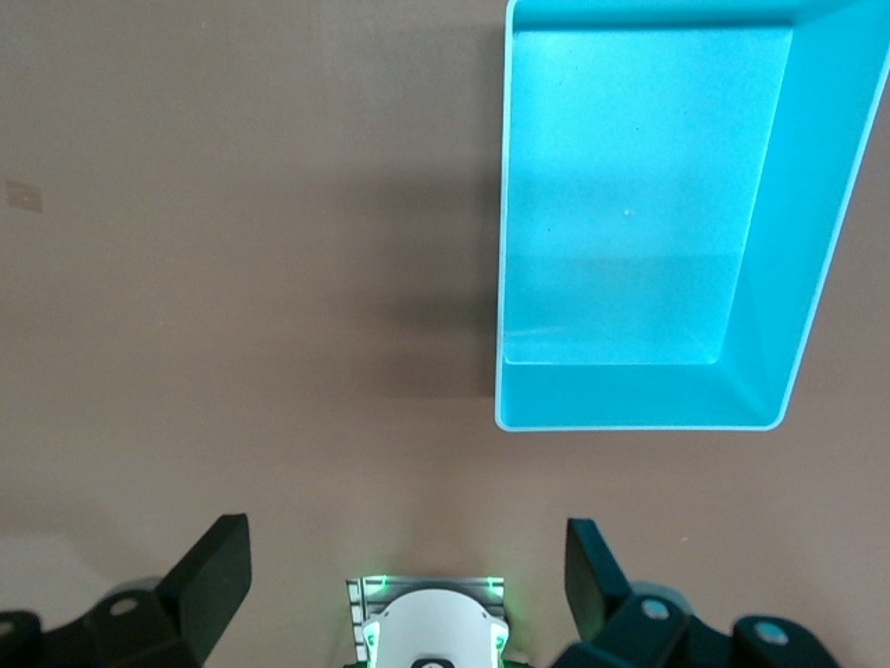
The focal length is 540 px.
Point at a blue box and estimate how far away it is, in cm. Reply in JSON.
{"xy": [687, 135], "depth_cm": 45.0}
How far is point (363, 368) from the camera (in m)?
0.545
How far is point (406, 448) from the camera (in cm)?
58.7
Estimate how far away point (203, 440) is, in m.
0.584
